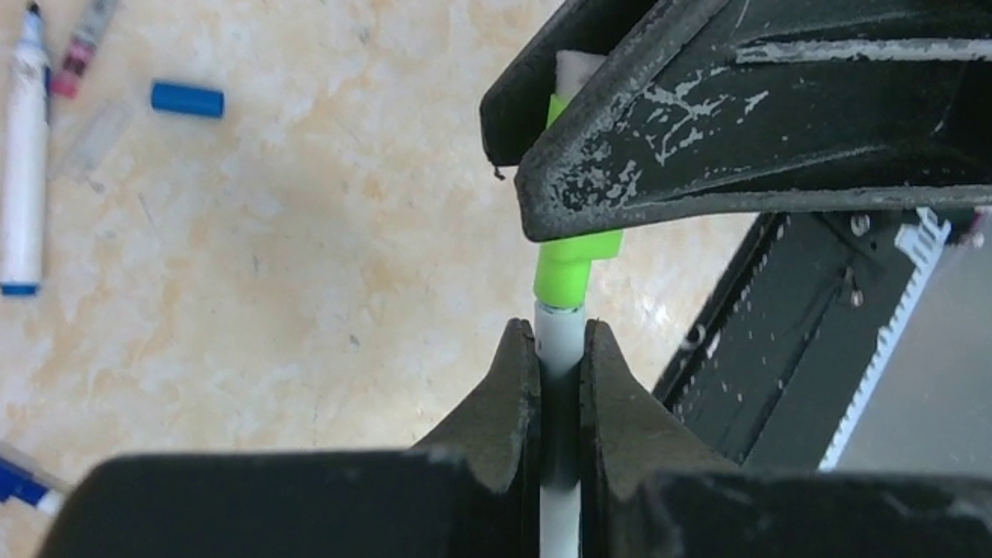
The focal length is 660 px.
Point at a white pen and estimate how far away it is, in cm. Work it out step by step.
Position in the image: (27, 102)
Edge pixels: (18, 296), (34, 1)
Span in pixels = √((34 - 18)² + (296 - 1)²) = 295 px
Physical span ≈ 13.9 cm
Depth = focal length × physical span / span in pixels = 660 × 13.9 / 295 = 31.1 cm
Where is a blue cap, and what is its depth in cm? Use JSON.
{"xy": [174, 97], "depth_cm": 31.9}
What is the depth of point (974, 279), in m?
0.514
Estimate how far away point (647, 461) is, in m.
0.077
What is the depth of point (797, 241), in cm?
45.5
